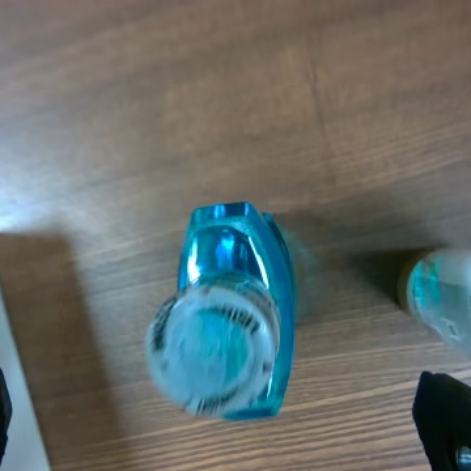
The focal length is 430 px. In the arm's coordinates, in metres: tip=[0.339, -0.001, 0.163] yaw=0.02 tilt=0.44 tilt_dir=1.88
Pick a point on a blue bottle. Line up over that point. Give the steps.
Blue bottle: pixel (226, 314)
Going straight down, the gripper lands at: (226, 378)
Offset right in the image: about -0.001 m
Offset up in the image: about 0.015 m
Image right, in the arm's axes = (cos(yaw), sin(yaw)) = (cos(0.02), sin(0.02)) = (1.000, 0.020)
Image up, in the arm's axes = (-sin(yaw), cos(yaw)) = (-0.020, 1.000)
Move = offset right * image right + offset up * image up = -0.001 * (1.000, 0.020) + 0.015 * (-0.020, 1.000) = (-0.001, 0.015) m
Target = tip + move = (0.339, -0.001) + (-0.001, 0.015) = (0.338, 0.014) m
Distance to move = sqrt((-0.001)^2 + 0.015^2) = 0.015 m
Lined up already (within 0.02 m)? 0.015 < 0.02, so yes
